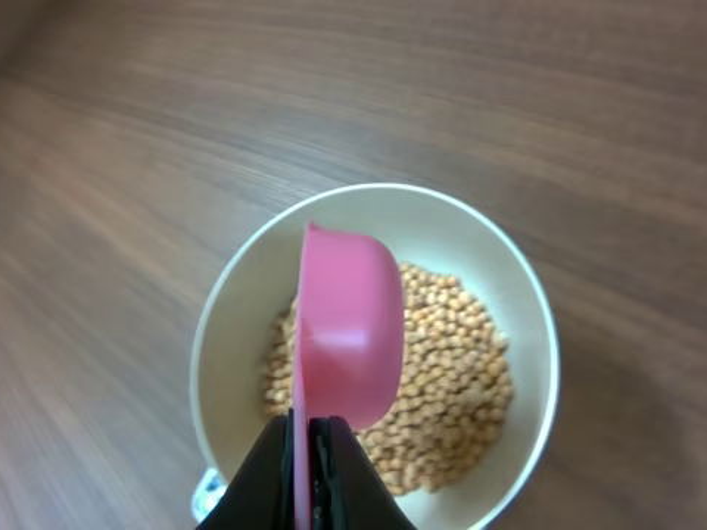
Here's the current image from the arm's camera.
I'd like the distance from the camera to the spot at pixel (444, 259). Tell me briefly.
About 0.259 metres from the camera.
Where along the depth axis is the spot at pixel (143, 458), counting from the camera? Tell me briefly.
Close to 0.344 metres.
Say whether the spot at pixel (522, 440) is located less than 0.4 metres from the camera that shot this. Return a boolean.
true
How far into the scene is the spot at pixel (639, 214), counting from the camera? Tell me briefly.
Estimated at 0.292 metres.
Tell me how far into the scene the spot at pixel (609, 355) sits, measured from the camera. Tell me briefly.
0.271 metres or so.
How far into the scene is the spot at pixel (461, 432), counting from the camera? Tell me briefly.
About 0.236 metres.
